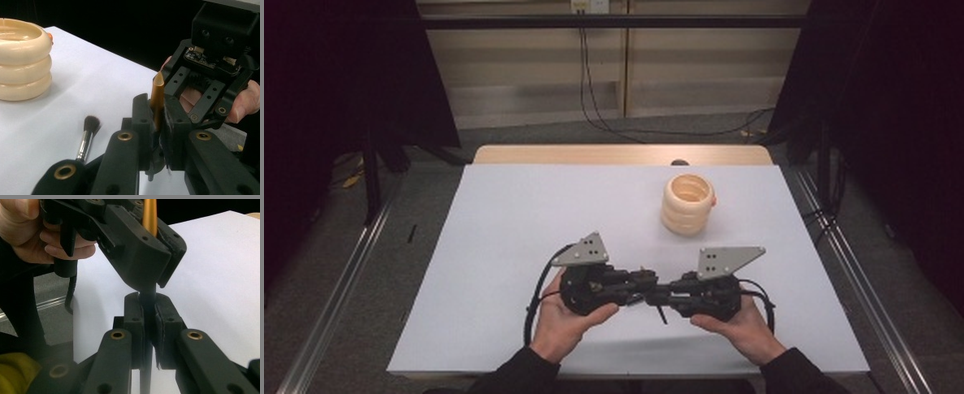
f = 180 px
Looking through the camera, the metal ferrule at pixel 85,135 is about 0.255 meters away.
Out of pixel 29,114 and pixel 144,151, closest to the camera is pixel 144,151.
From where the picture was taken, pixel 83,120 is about 0.290 meters away.
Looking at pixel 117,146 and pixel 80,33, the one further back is pixel 80,33.
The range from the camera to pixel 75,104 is 0.315 meters.
